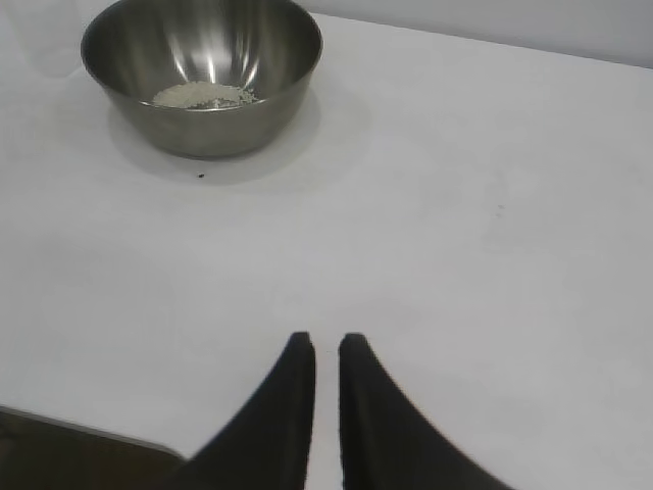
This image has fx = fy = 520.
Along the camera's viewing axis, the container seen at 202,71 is 565 millimeters out.
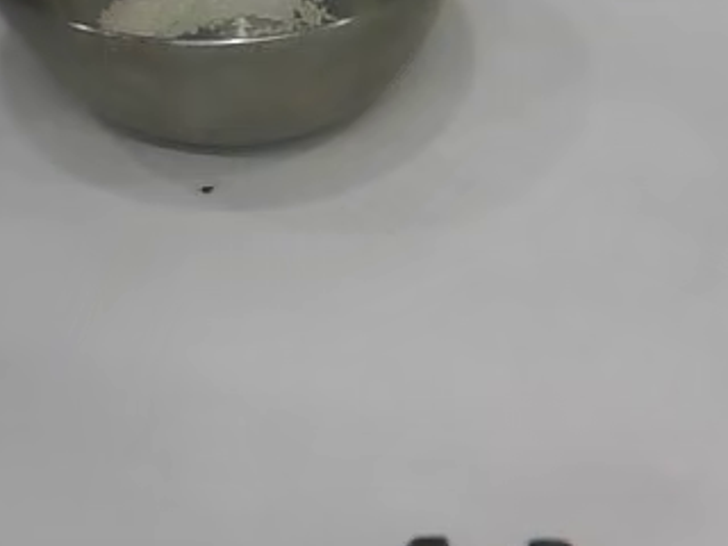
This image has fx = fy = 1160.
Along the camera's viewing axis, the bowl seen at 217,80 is 439 millimeters out.
